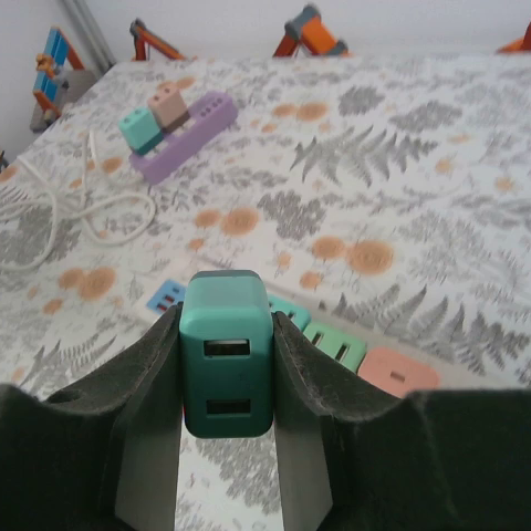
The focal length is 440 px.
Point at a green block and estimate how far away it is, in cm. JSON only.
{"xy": [346, 349], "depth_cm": 26.5}
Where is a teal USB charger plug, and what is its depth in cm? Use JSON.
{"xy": [226, 331], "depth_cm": 11.8}
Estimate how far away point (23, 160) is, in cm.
71.4
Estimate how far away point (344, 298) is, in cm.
37.5
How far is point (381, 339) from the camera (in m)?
0.34
